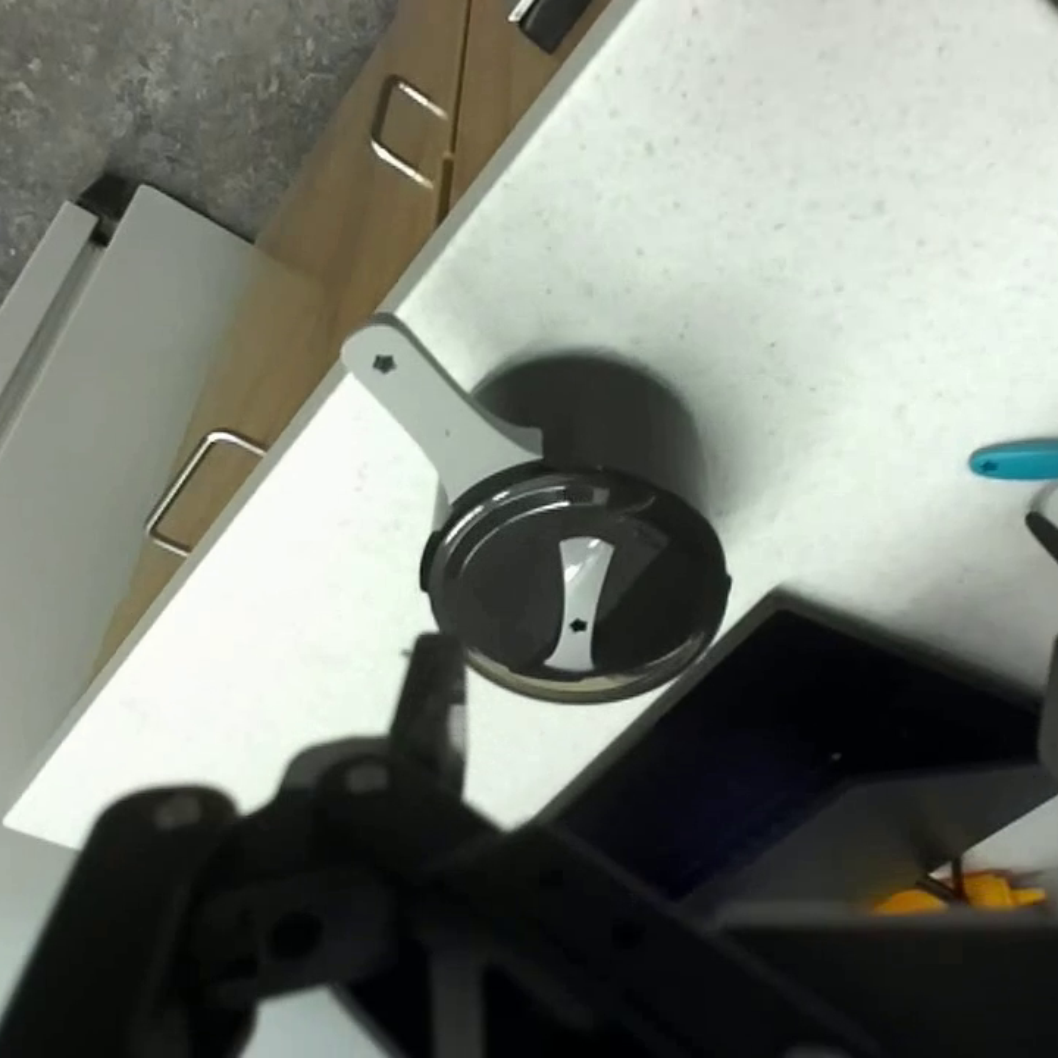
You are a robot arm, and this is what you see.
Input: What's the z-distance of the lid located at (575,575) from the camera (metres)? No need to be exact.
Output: I'd say 0.39 metres.
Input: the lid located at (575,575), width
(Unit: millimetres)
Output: The lid located at (575,575): about 116 millimetres.
